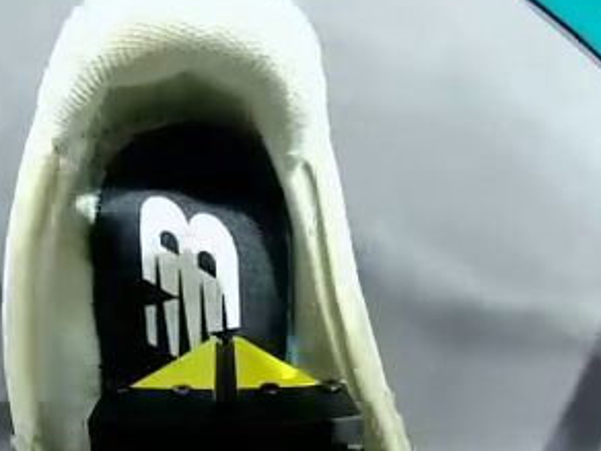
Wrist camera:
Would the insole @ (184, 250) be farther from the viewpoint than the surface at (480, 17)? Nope
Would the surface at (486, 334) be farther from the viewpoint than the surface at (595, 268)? Nope
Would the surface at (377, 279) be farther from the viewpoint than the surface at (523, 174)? Nope
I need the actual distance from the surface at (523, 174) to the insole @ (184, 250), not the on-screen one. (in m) 0.213
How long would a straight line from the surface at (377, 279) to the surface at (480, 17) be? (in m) 0.191
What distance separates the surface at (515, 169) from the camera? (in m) 0.243
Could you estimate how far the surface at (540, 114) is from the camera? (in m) 0.263
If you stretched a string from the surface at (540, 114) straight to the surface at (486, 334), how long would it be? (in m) 0.153
